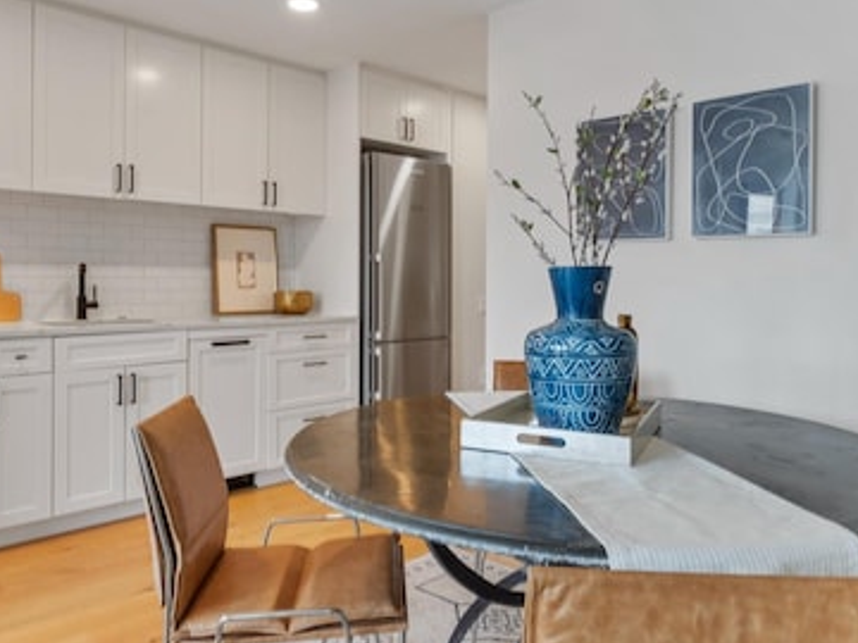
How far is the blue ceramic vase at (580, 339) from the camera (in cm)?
141.9
